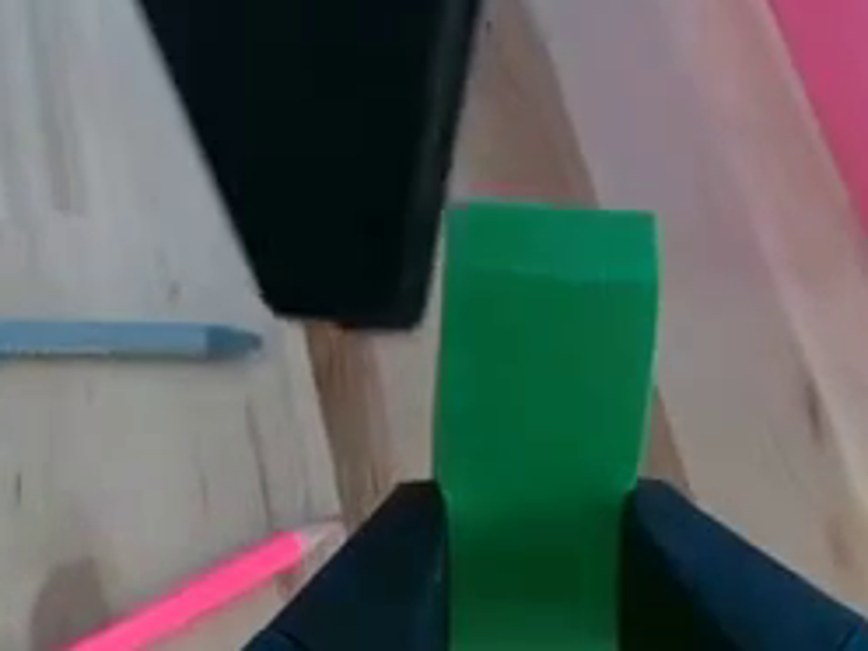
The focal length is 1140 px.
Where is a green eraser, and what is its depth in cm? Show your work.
Location: (547, 267)
Opposite edges: (436, 460), (639, 472)
Span in pixels = sqrt((639 - 436)**2 + (472 - 460)**2) = 203 px
True span ~ 1.8 cm
Depth = focal length * true span / span in pixels = 1140 * 1.8 / 203 = 10.1 cm
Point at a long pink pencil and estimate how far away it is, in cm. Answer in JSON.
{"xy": [106, 649], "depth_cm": 25.1}
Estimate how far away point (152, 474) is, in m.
0.27
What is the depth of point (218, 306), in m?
0.29
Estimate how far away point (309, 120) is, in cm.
9.5
